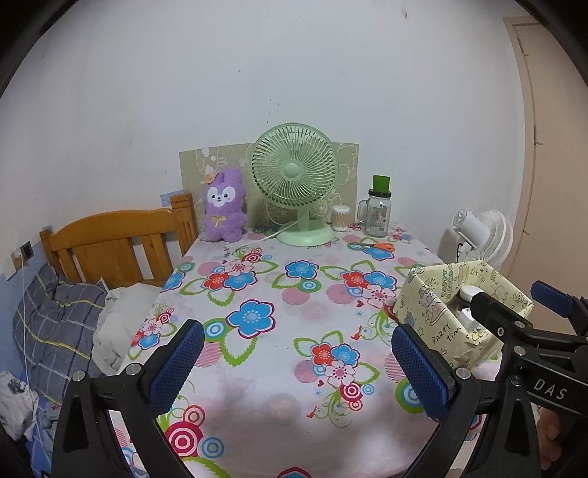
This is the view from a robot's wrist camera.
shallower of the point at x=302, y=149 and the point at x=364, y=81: point at x=302, y=149
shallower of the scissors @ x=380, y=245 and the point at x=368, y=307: point at x=368, y=307
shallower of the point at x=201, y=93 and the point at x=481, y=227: point at x=201, y=93
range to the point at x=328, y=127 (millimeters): 635
